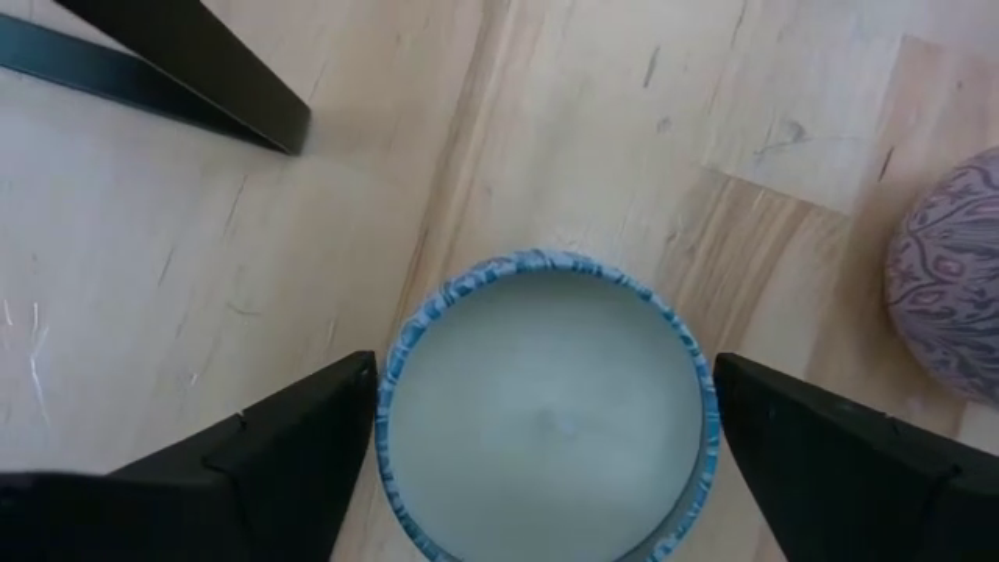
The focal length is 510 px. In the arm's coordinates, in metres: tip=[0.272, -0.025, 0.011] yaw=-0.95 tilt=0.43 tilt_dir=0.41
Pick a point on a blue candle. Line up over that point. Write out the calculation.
Blue candle: at (545, 408)
Where the gripper would land: (550, 374)
Error right in the image ≈ -0.004 m
Error up in the image ≈ -0.004 m
Image right, in the arm's axes = (cos(yaw), sin(yaw)) = (cos(-0.95), sin(-0.95)) = (0.582, -0.813)
Image up, in the arm's axes = (-sin(yaw), cos(yaw)) = (0.813, 0.582)
Move = error right × image right + error up × image up = -0.004 × (0.582, -0.813) + (-0.004) × (0.813, 0.582) = (-0.006, 0.001) m
New position = tip + move = (0.272, -0.025) + (-0.006, 0.001) = (0.266, -0.024) m
Distance to move = √((-0.006)² + 0.001²) = 0.006 m
Lined up to begin with (within 0.02 m)? 0.006 < 0.02, so yes
